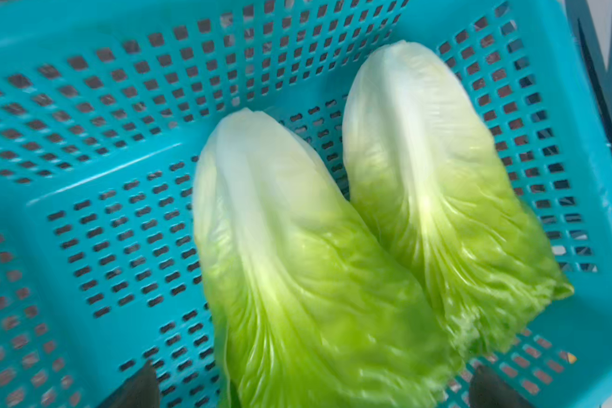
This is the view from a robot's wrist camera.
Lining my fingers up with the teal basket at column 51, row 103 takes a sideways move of 4.6 in to the left.
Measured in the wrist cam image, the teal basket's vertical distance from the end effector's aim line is 2.5 in up.
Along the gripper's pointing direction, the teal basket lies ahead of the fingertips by 3.1 in.
